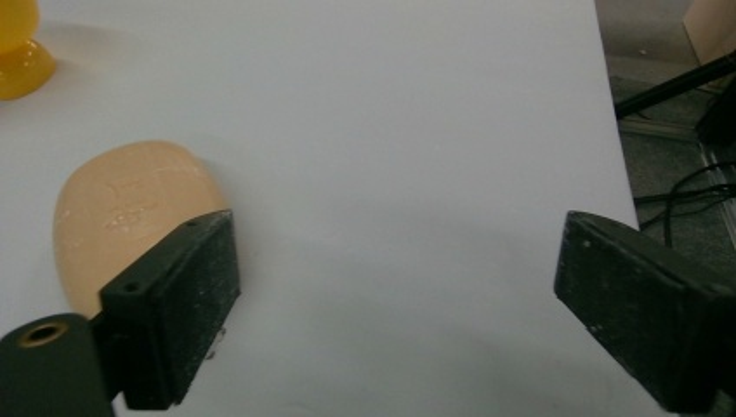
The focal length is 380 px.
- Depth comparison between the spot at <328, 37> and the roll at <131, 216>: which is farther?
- The spot at <328, 37>
